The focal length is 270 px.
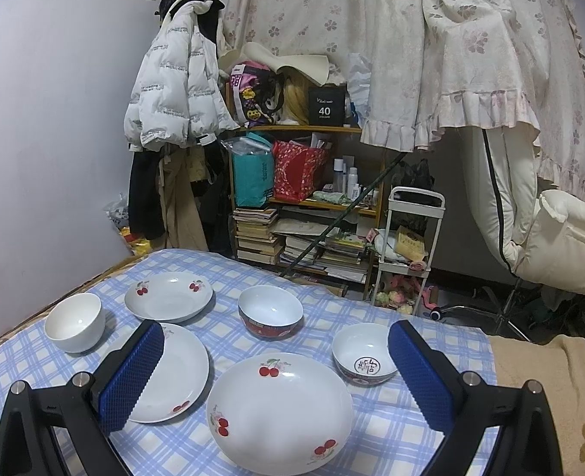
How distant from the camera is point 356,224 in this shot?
1175 millimetres

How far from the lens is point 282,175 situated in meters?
1.125

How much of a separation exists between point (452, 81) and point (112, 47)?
60.76 inches

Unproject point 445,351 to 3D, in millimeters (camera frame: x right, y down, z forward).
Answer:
(274, 197, 383)

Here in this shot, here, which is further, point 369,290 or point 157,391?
point 369,290

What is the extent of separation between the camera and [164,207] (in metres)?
1.185

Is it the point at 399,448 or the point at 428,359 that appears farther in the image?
the point at 399,448

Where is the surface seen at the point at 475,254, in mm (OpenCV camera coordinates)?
(974, 81, 1166)

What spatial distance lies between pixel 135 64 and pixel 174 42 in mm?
502

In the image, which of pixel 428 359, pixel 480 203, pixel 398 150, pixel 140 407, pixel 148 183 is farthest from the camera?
pixel 148 183

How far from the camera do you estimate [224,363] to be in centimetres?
37.0

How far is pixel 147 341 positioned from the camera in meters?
0.084

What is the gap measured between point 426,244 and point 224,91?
3.792 ft

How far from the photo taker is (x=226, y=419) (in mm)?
276

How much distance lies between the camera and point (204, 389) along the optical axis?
324mm

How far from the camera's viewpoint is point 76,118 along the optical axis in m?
0.871

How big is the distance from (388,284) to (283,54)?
4.089 ft
